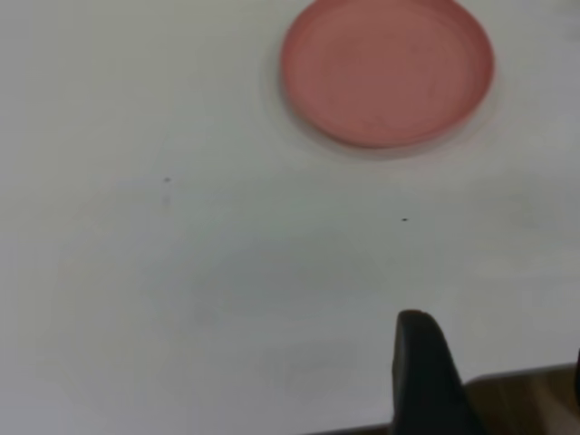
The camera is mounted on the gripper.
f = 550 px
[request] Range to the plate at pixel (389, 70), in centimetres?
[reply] 54.0 cm
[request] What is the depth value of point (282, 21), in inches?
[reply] 22.7 in
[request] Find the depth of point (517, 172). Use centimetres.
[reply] 48.7 cm
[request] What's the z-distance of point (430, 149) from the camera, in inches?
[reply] 19.7 in
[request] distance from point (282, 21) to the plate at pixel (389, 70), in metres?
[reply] 0.126 m
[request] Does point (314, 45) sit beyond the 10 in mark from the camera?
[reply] Yes
